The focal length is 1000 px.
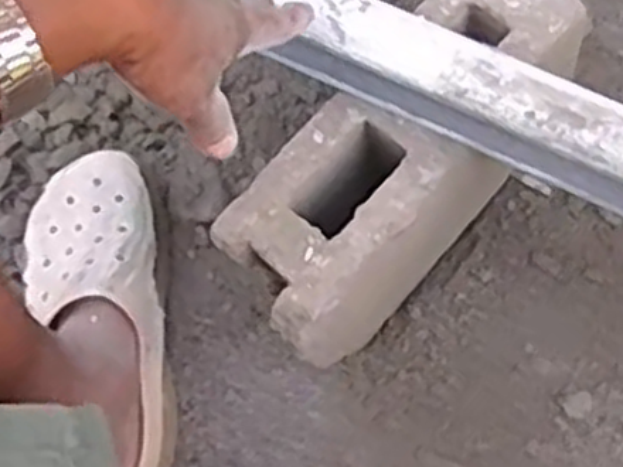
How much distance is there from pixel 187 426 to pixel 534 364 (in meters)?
0.279

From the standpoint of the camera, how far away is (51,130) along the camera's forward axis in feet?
3.028

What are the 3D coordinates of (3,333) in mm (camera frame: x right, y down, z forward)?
(-169, 54, 583)

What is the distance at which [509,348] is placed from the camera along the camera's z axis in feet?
2.598

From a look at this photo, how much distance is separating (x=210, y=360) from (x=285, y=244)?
8.72 inches

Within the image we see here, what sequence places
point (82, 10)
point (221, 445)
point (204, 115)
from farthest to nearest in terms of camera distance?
1. point (221, 445)
2. point (204, 115)
3. point (82, 10)

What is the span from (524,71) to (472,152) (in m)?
0.088

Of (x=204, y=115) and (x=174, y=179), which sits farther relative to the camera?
(x=174, y=179)

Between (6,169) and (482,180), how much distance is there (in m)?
0.428

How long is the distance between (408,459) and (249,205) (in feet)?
0.823

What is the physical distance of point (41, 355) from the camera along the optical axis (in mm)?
633

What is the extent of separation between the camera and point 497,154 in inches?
25.53

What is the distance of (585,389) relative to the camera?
2.537 feet

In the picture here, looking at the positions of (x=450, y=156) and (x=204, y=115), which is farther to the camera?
(x=450, y=156)

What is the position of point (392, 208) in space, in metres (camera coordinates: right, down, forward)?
(0.053, -0.016, 0.654)

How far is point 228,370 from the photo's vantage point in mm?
840

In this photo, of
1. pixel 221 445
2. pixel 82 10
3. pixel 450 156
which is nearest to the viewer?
pixel 82 10

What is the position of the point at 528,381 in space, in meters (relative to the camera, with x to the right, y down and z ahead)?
(0.169, 0.115, 0.781)

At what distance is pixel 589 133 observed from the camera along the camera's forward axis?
56.7 centimetres

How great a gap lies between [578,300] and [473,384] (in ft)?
0.348

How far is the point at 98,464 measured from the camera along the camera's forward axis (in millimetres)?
533

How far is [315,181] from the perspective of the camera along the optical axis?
0.674 metres

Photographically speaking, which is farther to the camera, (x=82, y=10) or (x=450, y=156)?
(x=450, y=156)
